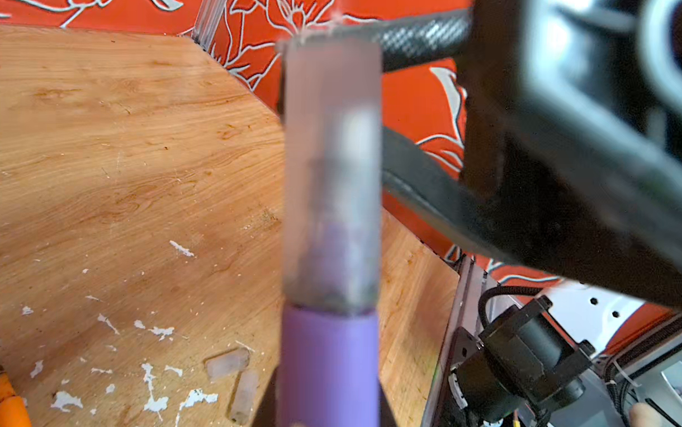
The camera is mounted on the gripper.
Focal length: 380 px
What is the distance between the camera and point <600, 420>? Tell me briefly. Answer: Point <600, 420> sits 61.3 cm from the camera.
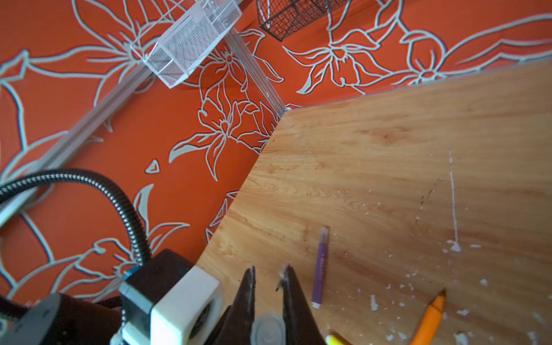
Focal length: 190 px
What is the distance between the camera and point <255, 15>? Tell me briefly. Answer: Point <255, 15> sits 59.4 cm from the camera.
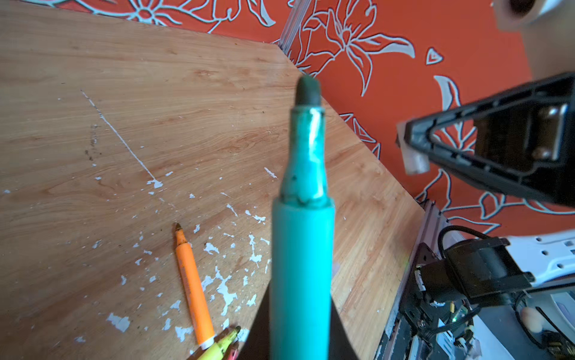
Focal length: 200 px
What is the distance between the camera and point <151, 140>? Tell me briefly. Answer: Point <151, 140> sits 29.3 cm from the camera.
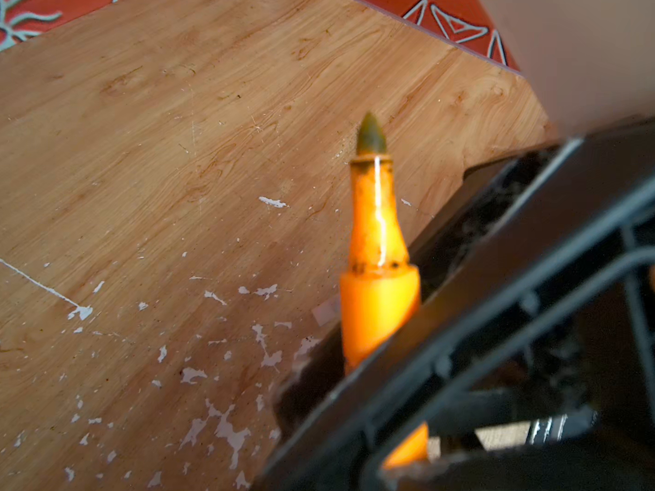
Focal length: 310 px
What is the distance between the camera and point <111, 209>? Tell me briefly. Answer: Point <111, 209> sits 33.3 cm from the camera.
